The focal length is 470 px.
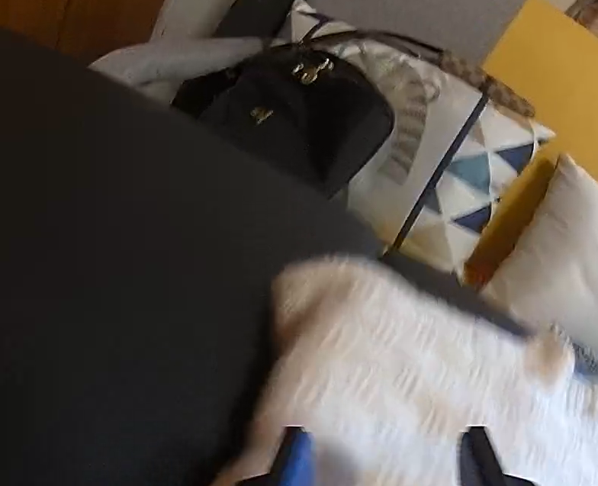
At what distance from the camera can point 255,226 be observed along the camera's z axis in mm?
326

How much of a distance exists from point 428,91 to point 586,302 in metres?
0.439

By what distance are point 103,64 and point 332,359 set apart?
0.518 meters

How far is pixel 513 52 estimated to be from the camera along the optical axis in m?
0.768

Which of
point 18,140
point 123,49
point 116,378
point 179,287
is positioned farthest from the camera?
point 123,49

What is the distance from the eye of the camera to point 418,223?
748 millimetres

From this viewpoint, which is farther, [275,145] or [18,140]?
[275,145]

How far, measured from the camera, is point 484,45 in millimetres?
779

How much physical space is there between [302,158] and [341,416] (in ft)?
1.664

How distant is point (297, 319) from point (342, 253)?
10.4 centimetres

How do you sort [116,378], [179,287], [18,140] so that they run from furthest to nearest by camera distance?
[18,140]
[179,287]
[116,378]

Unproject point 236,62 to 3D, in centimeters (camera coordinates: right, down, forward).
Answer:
(-11.9, -32.0, 78.6)

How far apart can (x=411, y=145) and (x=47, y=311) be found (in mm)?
633

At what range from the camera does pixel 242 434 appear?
191 mm

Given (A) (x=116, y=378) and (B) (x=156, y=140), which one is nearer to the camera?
(A) (x=116, y=378)

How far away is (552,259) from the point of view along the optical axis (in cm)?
70.1

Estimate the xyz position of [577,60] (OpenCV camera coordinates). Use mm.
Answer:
(509, -377, 745)

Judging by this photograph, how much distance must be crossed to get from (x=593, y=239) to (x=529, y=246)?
0.115 m

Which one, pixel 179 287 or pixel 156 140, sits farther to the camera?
pixel 156 140

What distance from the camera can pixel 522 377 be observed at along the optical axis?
26.5 centimetres

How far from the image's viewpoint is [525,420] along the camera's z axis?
0.236 m

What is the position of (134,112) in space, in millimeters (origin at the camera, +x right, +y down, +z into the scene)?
(-153, -123, 405)

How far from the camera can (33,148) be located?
30.3 centimetres
